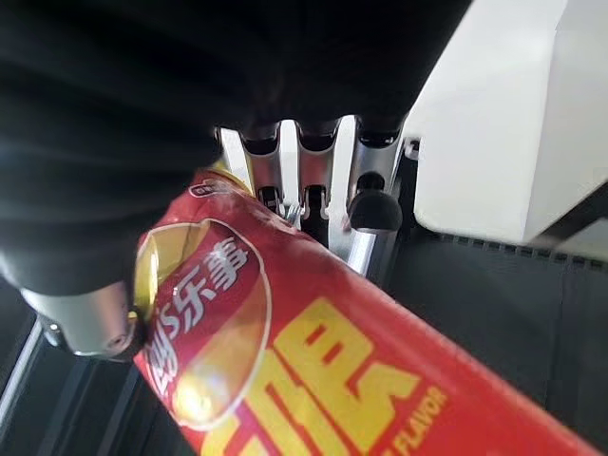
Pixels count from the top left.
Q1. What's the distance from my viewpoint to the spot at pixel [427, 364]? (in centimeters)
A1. approximately 7.2 cm

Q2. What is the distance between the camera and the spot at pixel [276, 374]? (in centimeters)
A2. approximately 7.1 cm

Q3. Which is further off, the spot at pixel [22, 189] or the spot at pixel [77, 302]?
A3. the spot at pixel [77, 302]

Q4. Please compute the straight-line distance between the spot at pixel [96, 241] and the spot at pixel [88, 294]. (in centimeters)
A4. approximately 1.7 cm

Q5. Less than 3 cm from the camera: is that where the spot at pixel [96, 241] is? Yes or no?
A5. no

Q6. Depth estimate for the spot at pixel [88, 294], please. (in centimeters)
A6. approximately 7.3 cm

